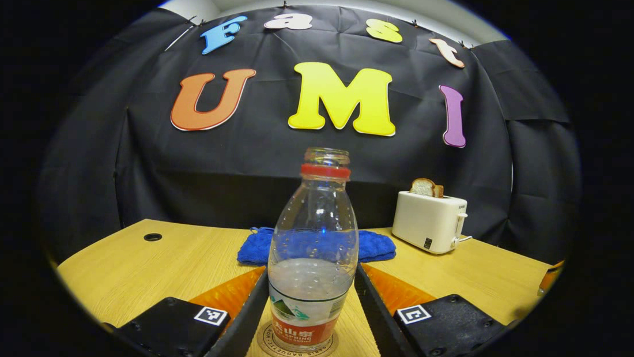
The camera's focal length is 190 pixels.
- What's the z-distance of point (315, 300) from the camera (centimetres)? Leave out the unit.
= 9
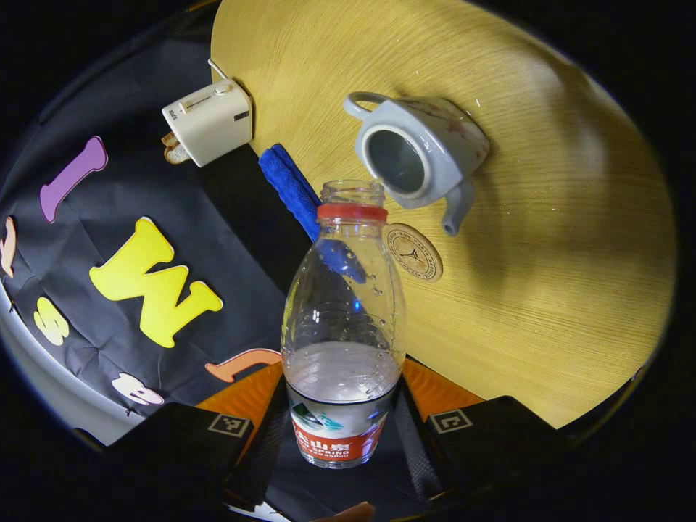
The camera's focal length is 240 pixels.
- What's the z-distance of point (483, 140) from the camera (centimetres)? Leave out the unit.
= 12
